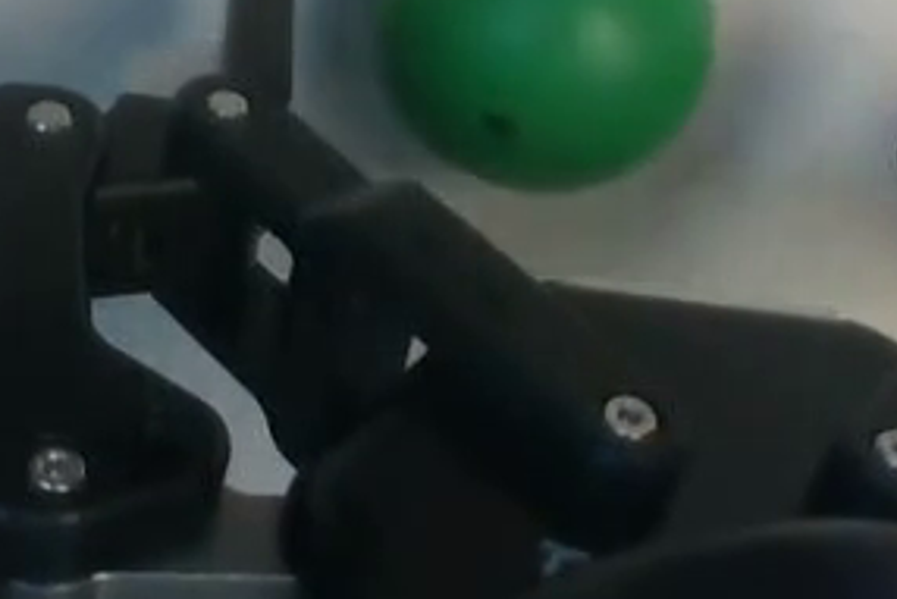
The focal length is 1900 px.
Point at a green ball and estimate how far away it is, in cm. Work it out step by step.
Location: (544, 14)
Endpoints: (374, 20), (713, 20)
Apparent size = 713 - 374 = 339 px
Real size ~ 4.2 cm
Depth = focal length * real size / apparent size = 1900 * 4.2 / 339 = 23.5 cm
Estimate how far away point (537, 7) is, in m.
0.228
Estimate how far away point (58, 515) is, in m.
0.142
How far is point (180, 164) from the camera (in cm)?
18.1
